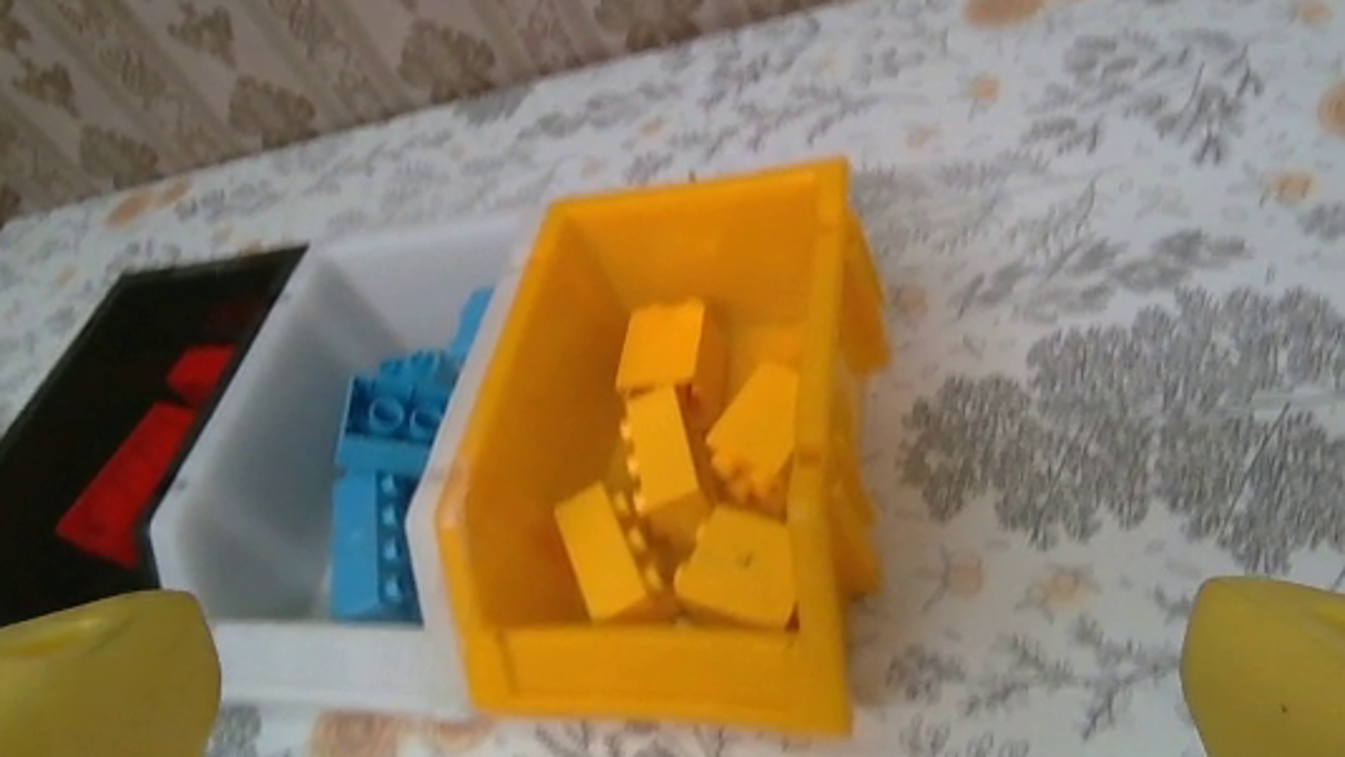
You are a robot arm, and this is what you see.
(1) Someone mistakenly called the bigger of these two the smaller one. Which did they call smaller, the orange lego at pixel (662, 466) or the yellow bin at pixel (768, 245)?
A. the orange lego
B. the yellow bin
Solution: B.
(2) If only a small saucer is free to put one down on, which would fit on it less easily, the yellow bin at pixel (768, 245) or the orange lego at pixel (662, 466)?
A. the yellow bin
B. the orange lego
Solution: A.
